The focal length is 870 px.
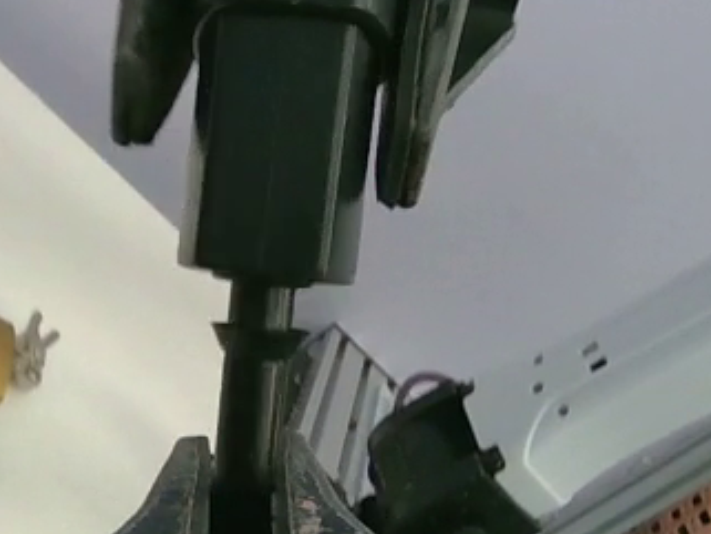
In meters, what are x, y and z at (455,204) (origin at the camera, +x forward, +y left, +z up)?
(0.719, -0.078, 0.049)

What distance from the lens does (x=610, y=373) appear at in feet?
1.325

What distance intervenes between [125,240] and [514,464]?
1.088 ft

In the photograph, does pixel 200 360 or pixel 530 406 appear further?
pixel 200 360

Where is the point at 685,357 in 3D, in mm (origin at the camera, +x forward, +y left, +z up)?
(394, -143, -41)

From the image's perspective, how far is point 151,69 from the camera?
0.112 metres

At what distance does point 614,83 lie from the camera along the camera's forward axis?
2.195ft

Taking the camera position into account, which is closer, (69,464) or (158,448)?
(69,464)

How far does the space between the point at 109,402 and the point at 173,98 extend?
0.388 metres

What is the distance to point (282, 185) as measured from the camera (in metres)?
0.109

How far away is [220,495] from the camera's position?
119 mm

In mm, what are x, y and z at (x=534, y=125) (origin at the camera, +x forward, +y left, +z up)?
(688, -134, 106)

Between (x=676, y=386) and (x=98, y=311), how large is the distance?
1.078 ft

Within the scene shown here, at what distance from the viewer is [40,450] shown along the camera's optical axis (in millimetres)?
409

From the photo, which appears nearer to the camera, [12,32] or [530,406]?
[530,406]

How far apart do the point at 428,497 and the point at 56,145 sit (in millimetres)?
386

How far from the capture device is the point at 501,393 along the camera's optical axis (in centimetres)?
43.1

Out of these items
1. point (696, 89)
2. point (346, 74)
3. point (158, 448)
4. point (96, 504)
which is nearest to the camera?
point (346, 74)

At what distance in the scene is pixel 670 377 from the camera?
1.302 ft

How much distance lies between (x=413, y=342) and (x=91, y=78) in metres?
0.355

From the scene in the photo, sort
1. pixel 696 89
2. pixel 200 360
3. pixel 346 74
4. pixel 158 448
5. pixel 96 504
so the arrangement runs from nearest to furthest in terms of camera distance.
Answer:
pixel 346 74
pixel 96 504
pixel 158 448
pixel 200 360
pixel 696 89

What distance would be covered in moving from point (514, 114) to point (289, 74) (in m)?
0.598

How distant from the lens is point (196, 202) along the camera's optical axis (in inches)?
4.30
